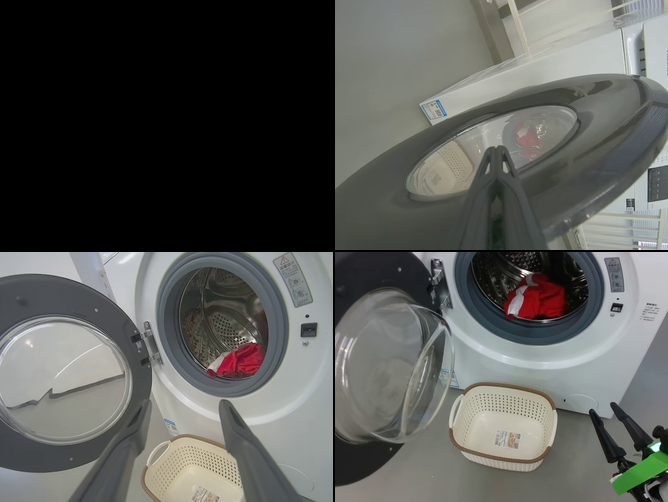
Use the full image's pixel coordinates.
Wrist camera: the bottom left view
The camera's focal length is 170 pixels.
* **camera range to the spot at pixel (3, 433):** 12.3 in
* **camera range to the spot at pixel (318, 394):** 10.1 in
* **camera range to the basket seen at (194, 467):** 22.8 in
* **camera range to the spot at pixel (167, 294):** 15.5 in
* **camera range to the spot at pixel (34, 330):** 14.2 in
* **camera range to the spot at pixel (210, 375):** 19.3 in
